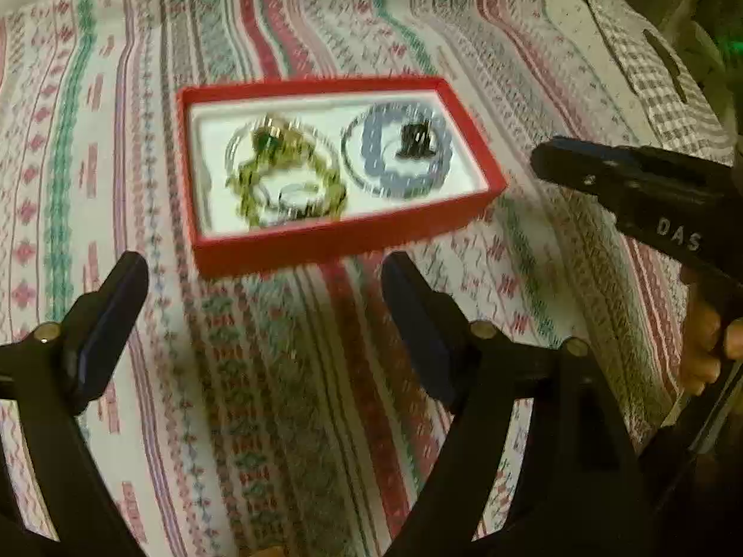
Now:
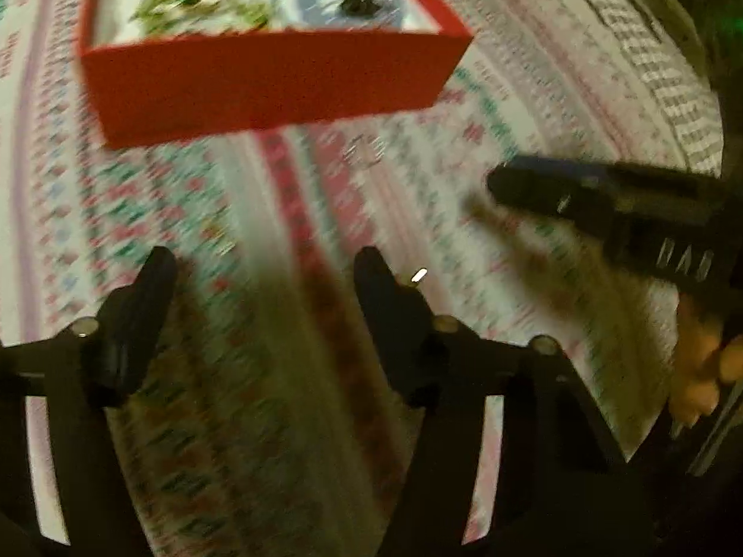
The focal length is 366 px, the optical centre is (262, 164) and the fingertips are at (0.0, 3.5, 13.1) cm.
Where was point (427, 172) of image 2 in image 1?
[454, 289]
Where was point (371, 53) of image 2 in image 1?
[422, 215]
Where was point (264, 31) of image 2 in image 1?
[339, 216]
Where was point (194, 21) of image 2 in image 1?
[276, 178]
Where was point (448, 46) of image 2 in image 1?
[486, 199]
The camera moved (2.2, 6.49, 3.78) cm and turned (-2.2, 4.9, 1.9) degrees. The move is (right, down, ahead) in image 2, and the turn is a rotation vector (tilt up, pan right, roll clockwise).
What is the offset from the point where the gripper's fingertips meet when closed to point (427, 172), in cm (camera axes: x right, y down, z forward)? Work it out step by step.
Same point in image 1: (454, 289)
Lens distortion: too large to triangulate
Depth ≈ 17.3 cm
Right of the camera ≈ 8.4 cm
Down from the camera ≈ 0.4 cm
From the fingertips = (right, down, depth) − fingertips = (8.4, 0.4, 17.3) − (0.0, 3.5, 13.1) = (8.4, -3.1, 4.2) cm
Between the fingers? no
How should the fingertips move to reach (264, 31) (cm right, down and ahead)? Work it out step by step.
Same point in image 1: (339, 216)
Lens distortion: small
Without the rotation = (339, 216) rotated by (2.2, -4.9, -1.9) degrees = (308, 199)
Disparity in y = 199 − 31 = 168 px
Pixels from centre = 199 − 164 = 35 px
Depth = (focal length × move down − pixels from centre × move ahead) / disparity = (366 × 6.49 − 35 × 3.78) / 168 = (2375.34 − 132.3) / 168 = 2243.04 / 168 = 13.4 cm
Right of the camera ≈ 0.1 cm
Down from the camera ≈ -5.1 cm
From the fingertips = (right, down, depth) − fingertips = (0.1, -5.1, 13.4) − (0.0, 3.5, 13.1) = (0.1, -8.6, 0.3) cm
Between the fingers? no
